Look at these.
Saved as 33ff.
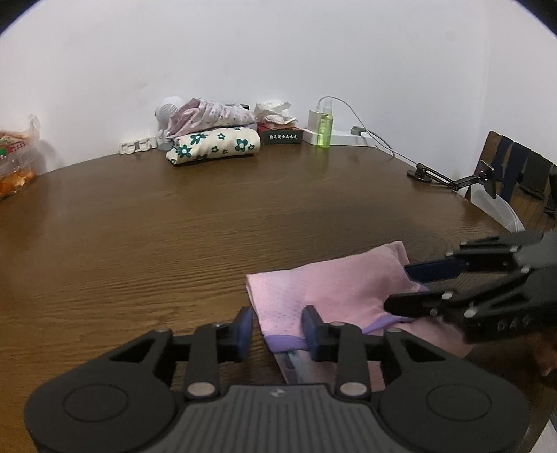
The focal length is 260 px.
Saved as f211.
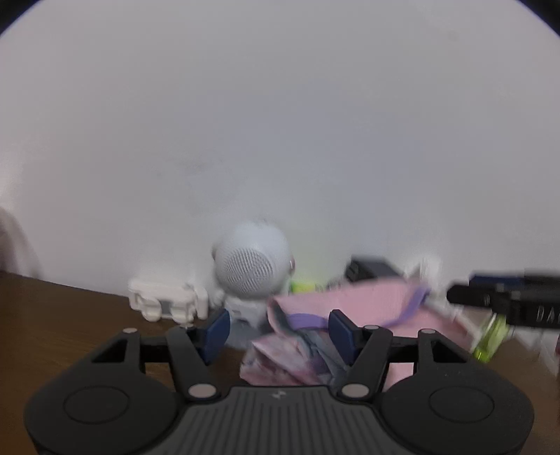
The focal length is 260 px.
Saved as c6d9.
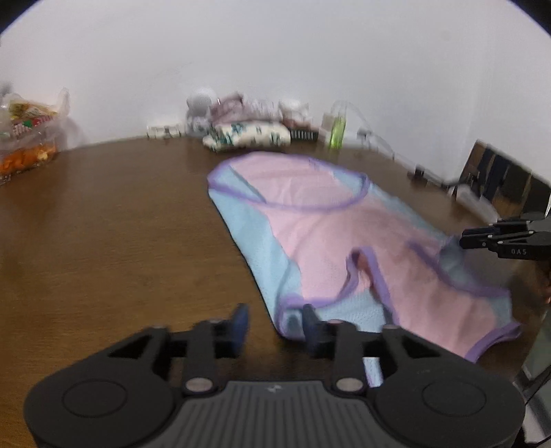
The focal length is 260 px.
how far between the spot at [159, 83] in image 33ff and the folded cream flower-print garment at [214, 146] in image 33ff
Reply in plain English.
Straight line: 30.5 cm.
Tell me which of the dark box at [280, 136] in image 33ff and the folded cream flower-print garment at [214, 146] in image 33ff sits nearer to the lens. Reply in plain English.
The folded cream flower-print garment sits closer.
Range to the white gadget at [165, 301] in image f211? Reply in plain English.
Depth: 28.5 cm.
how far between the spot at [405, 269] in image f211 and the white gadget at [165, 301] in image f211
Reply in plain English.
About 32.0 cm, straight-line.
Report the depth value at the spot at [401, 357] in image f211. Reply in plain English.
Estimated at 9.2 cm.
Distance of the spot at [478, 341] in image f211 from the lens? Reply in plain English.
I'd say 30.5 cm.
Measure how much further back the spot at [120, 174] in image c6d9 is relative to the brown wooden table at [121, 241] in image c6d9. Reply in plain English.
Roughly 13.6 cm.
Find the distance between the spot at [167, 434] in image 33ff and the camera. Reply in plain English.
The depth is 4.1 cm.
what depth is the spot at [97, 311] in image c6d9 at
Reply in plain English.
17.0 cm or so.
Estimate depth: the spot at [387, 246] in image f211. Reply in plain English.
About 32.6 cm from the camera.
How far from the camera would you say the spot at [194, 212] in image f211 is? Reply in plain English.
Looks like 27.4 cm.
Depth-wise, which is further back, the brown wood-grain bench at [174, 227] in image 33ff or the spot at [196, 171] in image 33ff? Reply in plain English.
the spot at [196, 171] in image 33ff
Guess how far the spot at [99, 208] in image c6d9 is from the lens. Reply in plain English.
It's 28.8 cm away.
